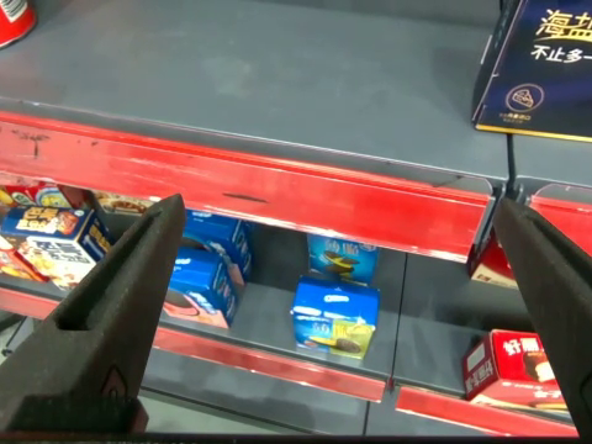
More than 1400 millimetres between the camera and the surface at x=24, y=258? (Y/N)
N.
Tell me: the surface at x=247, y=146 or the surface at x=82, y=26, which is nearer the camera? Answer in a sentence.
It's the surface at x=247, y=146.
Estimate, in the real 3D scene, the distance from the surface at x=24, y=258 to the surface at x=268, y=312. Tell me briefly.
Somewhere around 356 millimetres.
Depth check: which is nearer the camera, the surface at x=268, y=312 or the surface at x=278, y=38? Tell me briefly.
The surface at x=278, y=38.
Is the surface at x=275, y=302 less than 300 millimetres out from the lens? (Y/N)
N.
